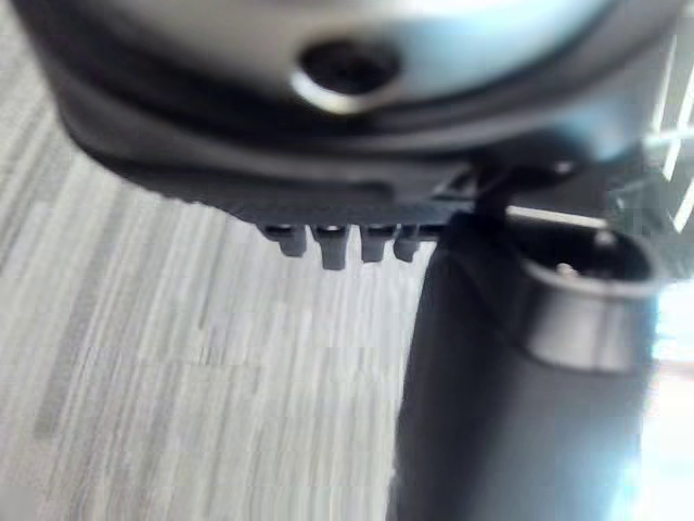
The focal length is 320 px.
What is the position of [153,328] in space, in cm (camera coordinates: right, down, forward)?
(-43.8, 9.8, 68.1)

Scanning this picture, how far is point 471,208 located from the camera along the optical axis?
0.210 feet

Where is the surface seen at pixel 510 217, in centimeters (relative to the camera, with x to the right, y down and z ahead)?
(2.8, -1.2, 6.1)

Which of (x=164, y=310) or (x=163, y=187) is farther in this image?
(x=164, y=310)

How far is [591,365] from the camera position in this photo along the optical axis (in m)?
0.04

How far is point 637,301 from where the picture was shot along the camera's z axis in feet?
0.14

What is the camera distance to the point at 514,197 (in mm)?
60

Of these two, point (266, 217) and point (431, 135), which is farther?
point (266, 217)

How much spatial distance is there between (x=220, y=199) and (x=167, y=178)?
0.034 ft

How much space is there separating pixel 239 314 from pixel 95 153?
2.536 ft

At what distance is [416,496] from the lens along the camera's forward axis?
0.205ft

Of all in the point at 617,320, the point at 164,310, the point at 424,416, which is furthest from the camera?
the point at 164,310

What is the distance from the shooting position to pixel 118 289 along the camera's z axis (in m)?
0.65

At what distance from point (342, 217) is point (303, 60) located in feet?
0.11

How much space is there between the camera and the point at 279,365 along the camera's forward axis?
2.753 feet

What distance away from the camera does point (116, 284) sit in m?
0.65

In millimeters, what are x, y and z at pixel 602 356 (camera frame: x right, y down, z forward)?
(31, 10, 43)

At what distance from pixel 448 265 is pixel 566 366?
2.6 cm

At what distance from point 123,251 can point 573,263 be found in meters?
0.81

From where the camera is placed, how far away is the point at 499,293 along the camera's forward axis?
0.05 meters

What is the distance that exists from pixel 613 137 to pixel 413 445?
6.8cm

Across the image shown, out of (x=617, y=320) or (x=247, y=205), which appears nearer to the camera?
(x=617, y=320)

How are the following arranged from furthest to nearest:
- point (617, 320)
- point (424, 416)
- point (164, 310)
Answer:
point (164, 310)
point (424, 416)
point (617, 320)
